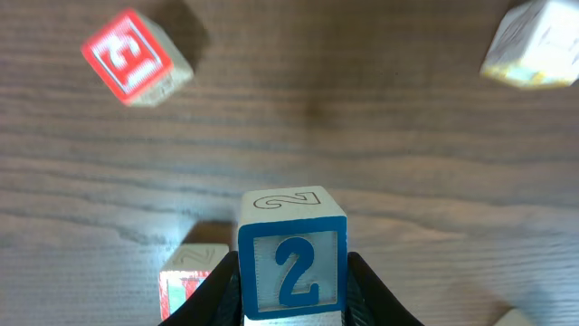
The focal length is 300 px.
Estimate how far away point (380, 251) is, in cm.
17.8
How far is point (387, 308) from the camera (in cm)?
6.1
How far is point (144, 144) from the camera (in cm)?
16.3
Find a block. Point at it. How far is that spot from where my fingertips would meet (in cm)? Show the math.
Where the fingertips would meet: at (288, 267), depth ~ 9.5 cm
Block: at (292, 241), depth ~ 7.9 cm
Ahead = object depth - fingertip depth = 7.9 - 9.5 = -1.6 cm
Right of the fingertips ~ 0.1 cm
Down from the fingertips ~ -1.3 cm
Distance = sqrt(ahead**2 + right**2 + down**2) = sqrt((-1.6)**2 + 0.1**2 + (-1.3)**2) = 2.1 cm
